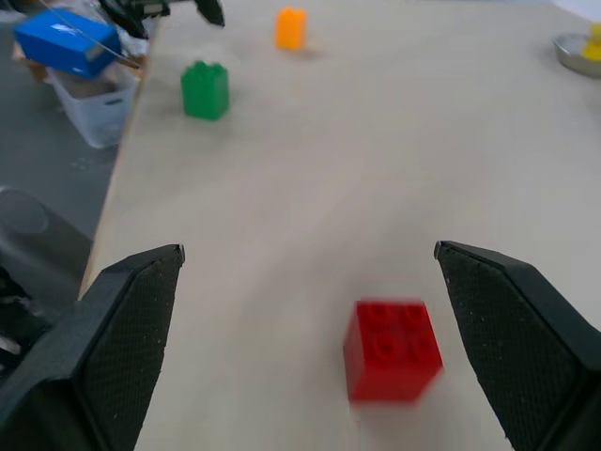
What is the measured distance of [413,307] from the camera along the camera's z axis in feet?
0.53

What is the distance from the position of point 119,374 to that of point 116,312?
0.034 feet

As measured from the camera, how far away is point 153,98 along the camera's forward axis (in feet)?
1.19

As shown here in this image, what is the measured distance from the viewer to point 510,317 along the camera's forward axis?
0.231 ft

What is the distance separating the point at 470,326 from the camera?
0.09 meters

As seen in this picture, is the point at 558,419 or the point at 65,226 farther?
the point at 65,226

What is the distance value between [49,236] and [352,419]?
1.276 ft

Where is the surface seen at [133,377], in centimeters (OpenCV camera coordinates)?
(-3.0, 2.8, 6.8)

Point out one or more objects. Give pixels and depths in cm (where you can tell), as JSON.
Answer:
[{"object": "red cube", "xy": [393, 350], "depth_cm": 14.9}, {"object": "blue box", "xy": [69, 41]}]

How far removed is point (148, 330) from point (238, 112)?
0.31m

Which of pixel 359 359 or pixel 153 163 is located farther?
pixel 153 163

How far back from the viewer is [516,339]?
0.225ft

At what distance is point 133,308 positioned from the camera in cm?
7.0

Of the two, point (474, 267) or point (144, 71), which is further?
point (144, 71)

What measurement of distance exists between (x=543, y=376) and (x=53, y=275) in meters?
0.46

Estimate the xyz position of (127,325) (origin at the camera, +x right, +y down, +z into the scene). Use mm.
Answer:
(-30, 18, 67)

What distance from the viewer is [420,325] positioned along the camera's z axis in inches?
6.18

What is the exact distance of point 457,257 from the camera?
93 mm
